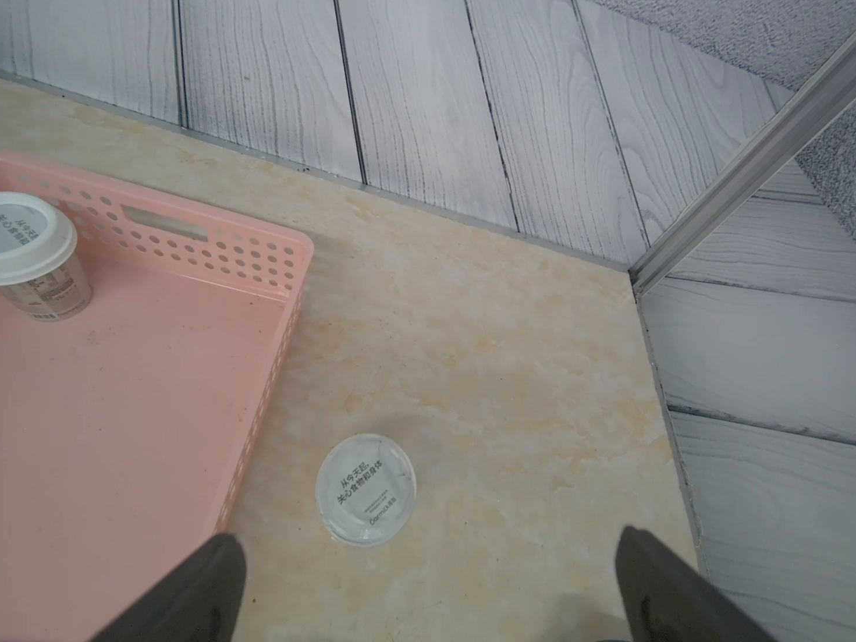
The gap between the jaw tips and the basket @ column 70, row 436 is about 32.7 cm.
To face the yogurt cup @ column 4, row 236 head-on, the hand should translate 30.9 cm to the left and 1.0 cm up.
The forward distance from the fingertips along the gripper's axis to the yogurt cup @ column 4, row 236 is 20.7 cm.
